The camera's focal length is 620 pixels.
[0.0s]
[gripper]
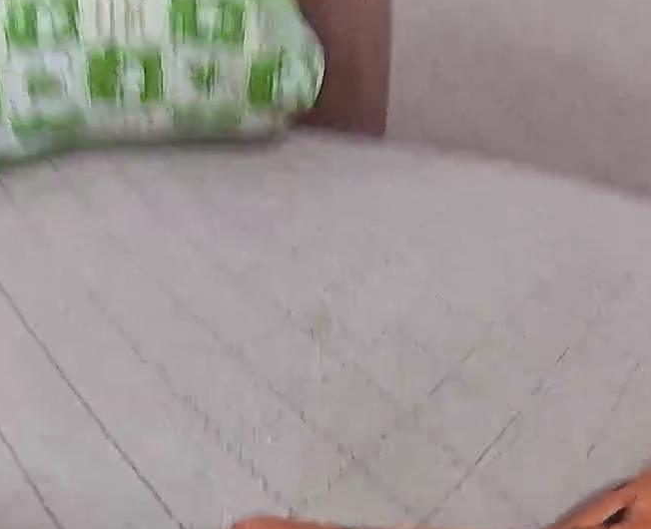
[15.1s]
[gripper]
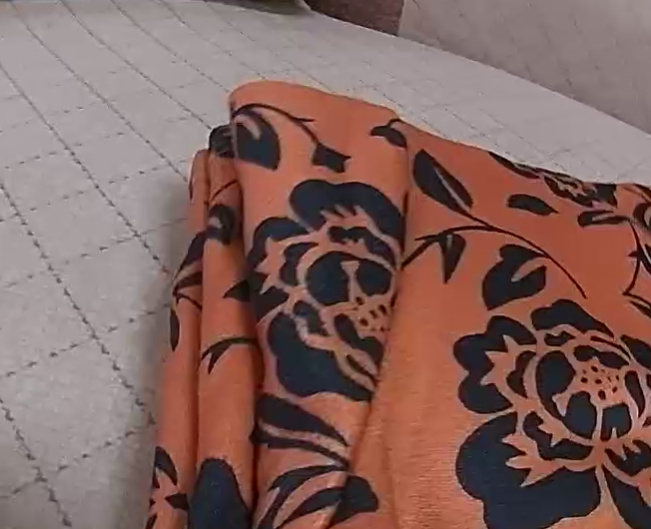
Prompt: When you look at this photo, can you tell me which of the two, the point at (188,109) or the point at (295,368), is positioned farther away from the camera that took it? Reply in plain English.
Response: Comparing how far the point at (188,109) and the point at (295,368) are from the camera, the farther is the point at (188,109).

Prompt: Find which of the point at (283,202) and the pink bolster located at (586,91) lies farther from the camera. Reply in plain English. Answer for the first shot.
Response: Of the point at (283,202) and the pink bolster located at (586,91), the camera is farther from the pink bolster located at (586,91).

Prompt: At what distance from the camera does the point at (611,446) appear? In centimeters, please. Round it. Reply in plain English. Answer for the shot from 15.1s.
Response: The depth of the point at (611,446) is 13 centimeters.

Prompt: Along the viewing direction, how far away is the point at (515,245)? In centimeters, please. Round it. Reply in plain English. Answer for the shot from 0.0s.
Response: The camera's distance to the point at (515,245) comes out to 40 centimeters.

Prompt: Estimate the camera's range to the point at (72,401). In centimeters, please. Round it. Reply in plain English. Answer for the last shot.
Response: The point at (72,401) has a depth from the camera of 15 centimeters.

